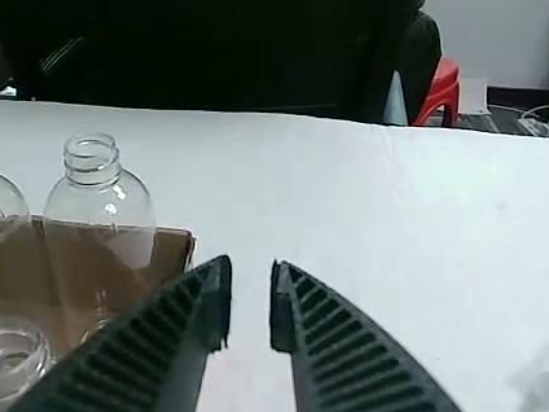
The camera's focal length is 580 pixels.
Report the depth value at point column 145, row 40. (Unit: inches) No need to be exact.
25

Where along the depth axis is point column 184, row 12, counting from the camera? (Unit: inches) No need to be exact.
24

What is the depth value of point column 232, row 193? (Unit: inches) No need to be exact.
15

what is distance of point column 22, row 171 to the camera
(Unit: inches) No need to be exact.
16

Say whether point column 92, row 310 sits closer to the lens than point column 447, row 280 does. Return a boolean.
True

